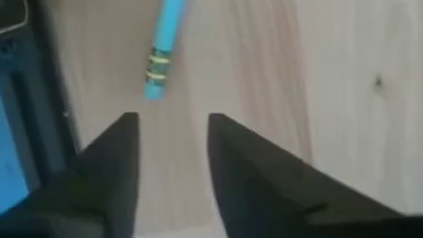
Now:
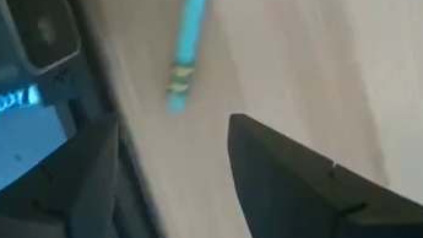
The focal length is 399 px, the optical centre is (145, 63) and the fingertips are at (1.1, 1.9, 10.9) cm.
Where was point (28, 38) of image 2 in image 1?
out of view
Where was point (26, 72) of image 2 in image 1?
out of view
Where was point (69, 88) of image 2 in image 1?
[13, 61]
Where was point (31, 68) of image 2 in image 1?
out of view
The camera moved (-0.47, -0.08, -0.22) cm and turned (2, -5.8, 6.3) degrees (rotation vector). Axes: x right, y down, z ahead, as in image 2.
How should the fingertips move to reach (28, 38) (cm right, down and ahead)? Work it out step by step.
Same point in image 1: out of view, so can't triangulate
Estimated depth ≈ 11.2 cm
Right of the camera = (x − centre x) × depth / focal length = (28 − 145) × 11.2 / 399 = -3.3 cm
Down from the camera = (y − centre y) × depth / focal length = (38 − 63) × 11.2 / 399 = -0.7 cm
Offset = (right, down, depth) − fingertips = (-3.3, -0.7, 11.2) − (1.1, 1.9, 10.9) = (-4.4, -2.6, 0.3) cm
Between the fingers? no
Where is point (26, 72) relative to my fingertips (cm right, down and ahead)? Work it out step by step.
Same point in image 1: out of view, so can't triangulate
Estimated depth ≈ 10.8 cm
Right of the camera = (x − centre x) × depth / focal length = (26 − 145) × 10.8 / 399 = -3.2 cm
Down from the camera = (y − centre y) × depth / focal length = (72 − 63) × 10.8 / 399 = 0.2 cm
Offset = (right, down, depth) − fingertips = (-3.2, 0.2, 10.8) − (1.1, 1.9, 10.9) = (-4.3, -1.7, -0.1) cm
Between the fingers? maybe
